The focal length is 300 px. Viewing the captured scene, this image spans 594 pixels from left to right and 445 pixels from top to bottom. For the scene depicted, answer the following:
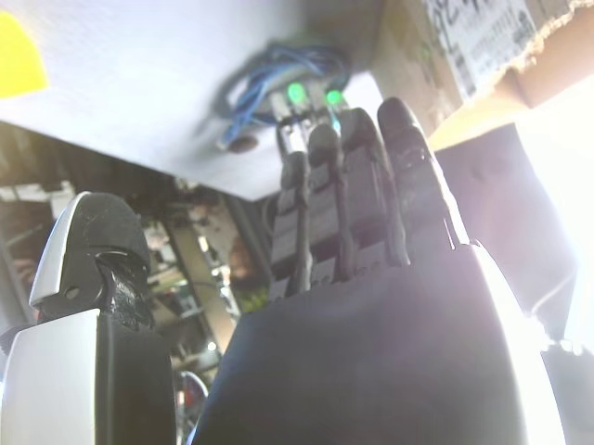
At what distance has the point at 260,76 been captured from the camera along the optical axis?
0.290 metres
